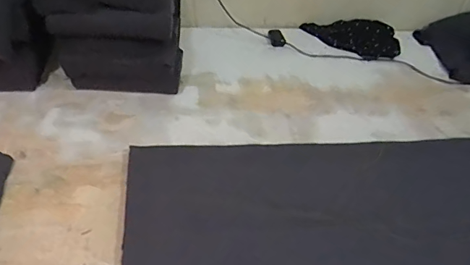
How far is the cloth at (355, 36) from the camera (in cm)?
145.4
